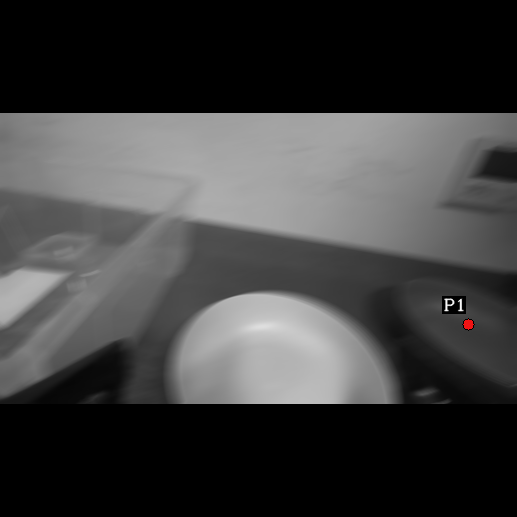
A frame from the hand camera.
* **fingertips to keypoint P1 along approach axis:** 9.8in
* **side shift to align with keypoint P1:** 12.7in right
